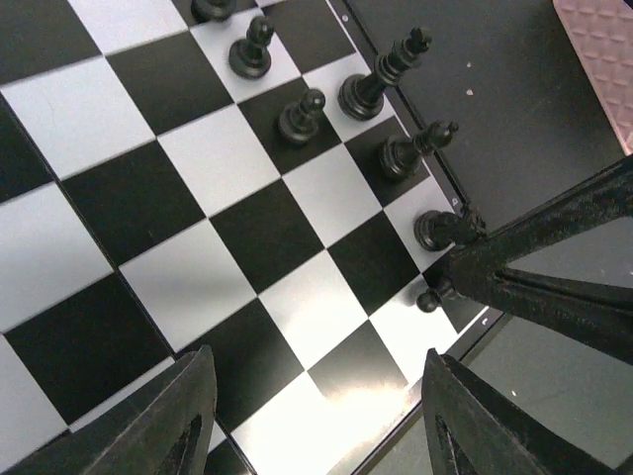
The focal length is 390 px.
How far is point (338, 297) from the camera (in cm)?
14.6
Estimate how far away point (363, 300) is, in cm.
14.9
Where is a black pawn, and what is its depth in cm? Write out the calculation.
Pixel: (249, 56)
Opposite edges: (248, 78), (252, 20)
Apparent size = √((252 − 248)² + (78 − 20)²) = 58 px
Physical size ≈ 2.1 cm
Depth = focal length × physical size / apparent size = 390 × 2.1 / 58 = 14.1 cm
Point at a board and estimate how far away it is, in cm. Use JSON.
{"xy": [168, 230], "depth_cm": 12.6}
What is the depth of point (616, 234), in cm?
24.7
